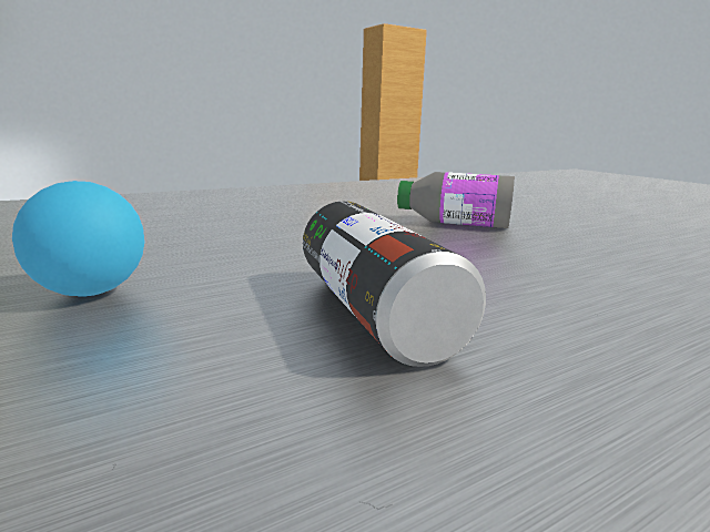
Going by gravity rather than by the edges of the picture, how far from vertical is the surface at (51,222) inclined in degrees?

About 28°

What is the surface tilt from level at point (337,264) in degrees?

About 76°

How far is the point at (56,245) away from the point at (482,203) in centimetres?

About 35.8 cm

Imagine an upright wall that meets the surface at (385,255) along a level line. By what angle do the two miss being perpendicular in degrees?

About 37°

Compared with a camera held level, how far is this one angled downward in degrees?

About 17°

